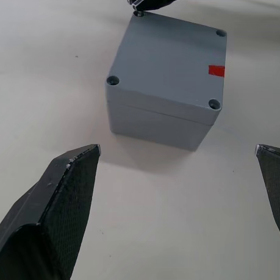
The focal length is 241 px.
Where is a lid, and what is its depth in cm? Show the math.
Position in the image: (175, 61)
Endpoints: (117, 54), (223, 79)
Apparent span = sqrt((223 - 117)^2 + (79 - 54)^2) = 109 px
Physical span: about 7.1 cm
Depth = focal length * physical span / apparent span = 241 * 7.1 / 109 = 15.7 cm
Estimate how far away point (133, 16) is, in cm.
17.7
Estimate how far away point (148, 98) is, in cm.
14.4
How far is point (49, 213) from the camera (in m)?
0.058
